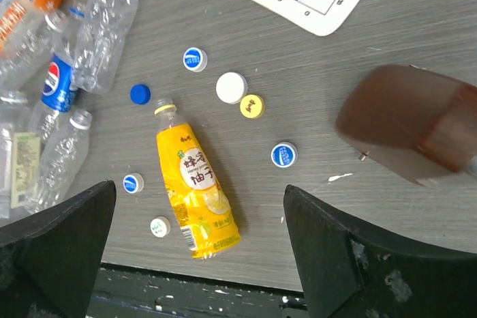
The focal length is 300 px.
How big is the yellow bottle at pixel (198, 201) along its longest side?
Around 21.1 cm, longest side.
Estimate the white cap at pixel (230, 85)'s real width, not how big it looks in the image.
About 4.0 cm, judging by the image.
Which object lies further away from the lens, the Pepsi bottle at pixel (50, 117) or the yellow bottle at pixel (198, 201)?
The Pepsi bottle.
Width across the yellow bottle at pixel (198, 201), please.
The yellow bottle at pixel (198, 201): about 6.5 cm.
